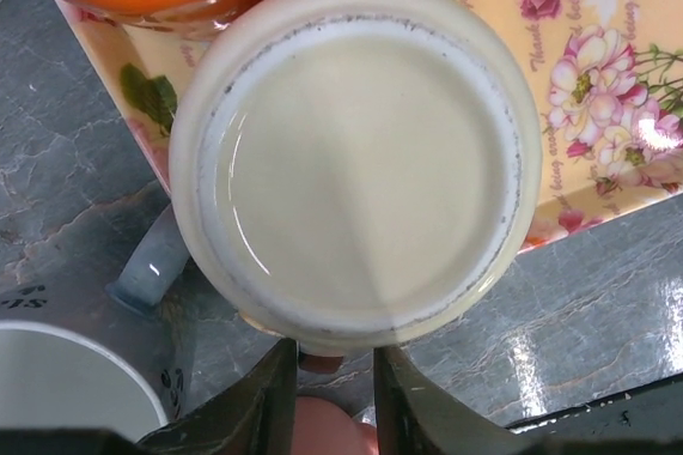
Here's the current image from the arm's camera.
L/R of the floral tray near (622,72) w.r.t. gripper = Right.
finger-to-cream mug near (355,149) gap = 7 cm.
the floral tray offset from the fingertips along pointing direction = 9 cm.
